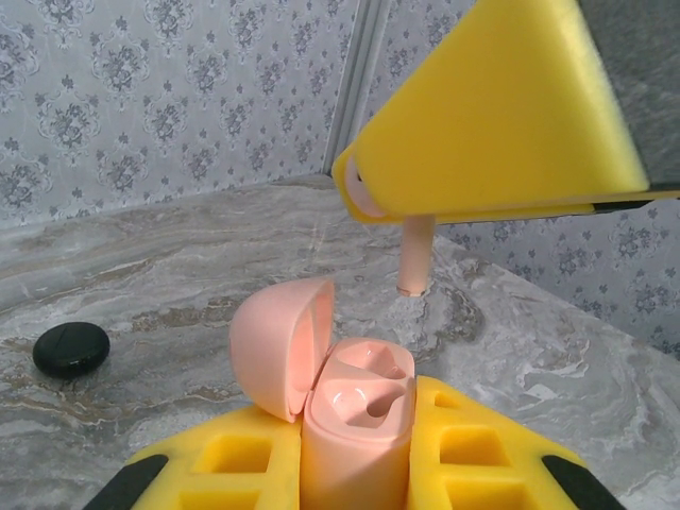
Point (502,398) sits 39.9 centimetres from the camera.
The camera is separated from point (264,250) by 53.0 centimetres.
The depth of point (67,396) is 29.5 centimetres.
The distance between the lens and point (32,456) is 25.6 centimetres.
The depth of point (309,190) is 73.2 centimetres.
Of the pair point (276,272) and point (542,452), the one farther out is point (276,272).
